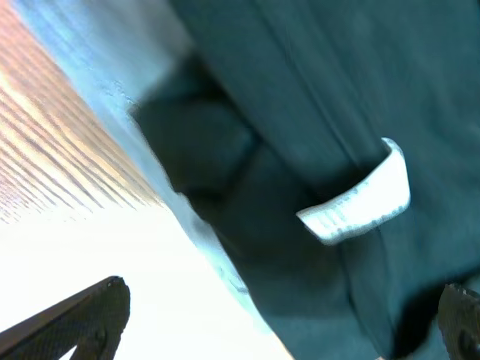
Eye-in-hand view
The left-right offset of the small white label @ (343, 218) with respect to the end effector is 1.8 cm right.
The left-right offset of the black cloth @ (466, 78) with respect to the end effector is 6.2 cm right.
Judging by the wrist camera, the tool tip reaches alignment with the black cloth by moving up.
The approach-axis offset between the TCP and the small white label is 1.3 cm.
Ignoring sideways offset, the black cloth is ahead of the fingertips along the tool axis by 4.3 cm.
